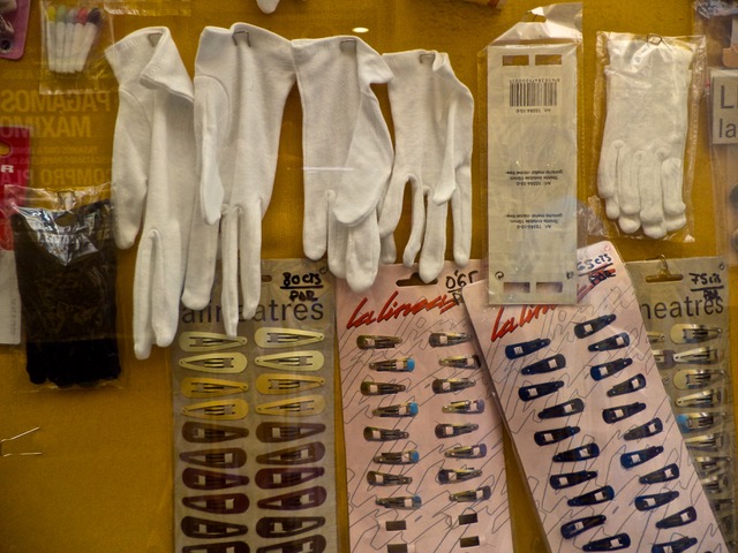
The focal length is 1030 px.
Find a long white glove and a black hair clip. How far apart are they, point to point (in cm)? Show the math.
Long white glove: at (153, 176), depth ≈ 74.2 cm
Black hair clip: at (287, 525), depth ≈ 76.7 cm
Difference across the image ≈ 27.4 cm
Depth difference = 76.7 − 74.2 = 2.5 cm
Straight-line distance = √(difference across the image² + depth difference²) = √(27.4² + 2.5²) = 27.5 cm
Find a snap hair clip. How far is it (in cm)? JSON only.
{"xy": [287, 431], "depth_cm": 76.9}
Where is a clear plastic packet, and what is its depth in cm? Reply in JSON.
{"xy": [645, 136], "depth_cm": 77.5}
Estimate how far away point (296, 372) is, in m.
0.769
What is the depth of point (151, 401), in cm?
76.9
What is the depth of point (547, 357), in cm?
77.1
